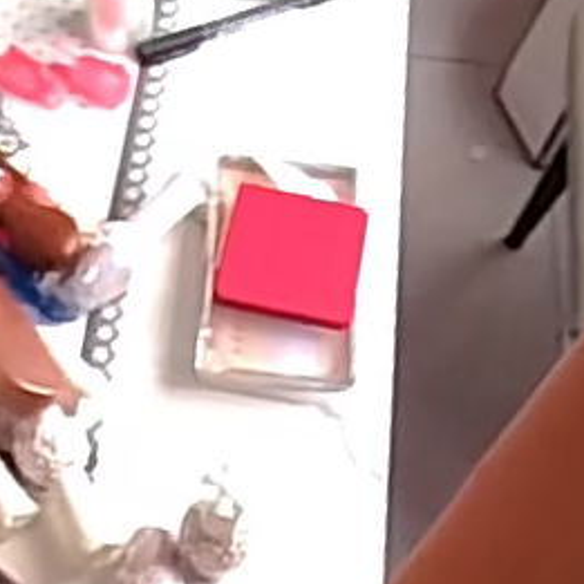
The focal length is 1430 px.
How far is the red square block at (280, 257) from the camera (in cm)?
75.2
